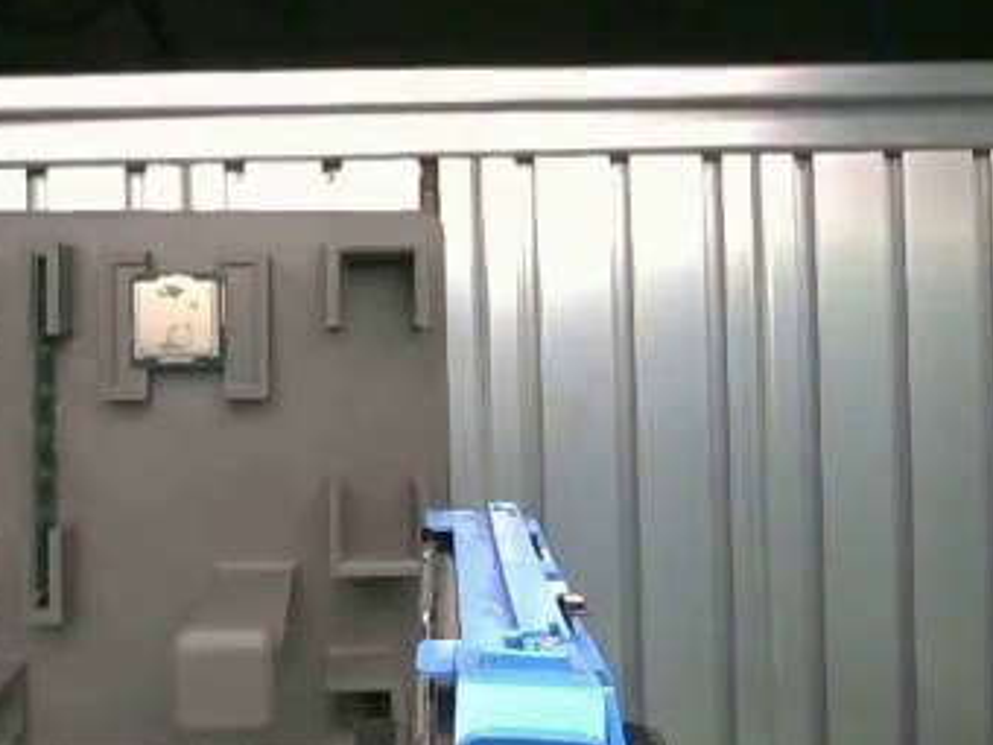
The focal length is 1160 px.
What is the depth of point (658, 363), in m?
0.482
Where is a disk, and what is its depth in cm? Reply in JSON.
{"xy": [509, 623], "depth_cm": 16.6}
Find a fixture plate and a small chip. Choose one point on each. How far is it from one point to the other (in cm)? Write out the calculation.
Fixture plate: at (182, 489), depth ≈ 46.0 cm
Small chip: at (176, 316), depth ≈ 44.9 cm
Offset across the image ≈ 6.8 cm
Depth offset = 46.0 - 44.9 = 1.1 cm
Total distance = sqrt(offset across the image^2 + depth offset^2) = sqrt(6.8^2 + 1.1^2) = 6.9 cm
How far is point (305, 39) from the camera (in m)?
1.297
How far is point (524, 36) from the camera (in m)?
1.316
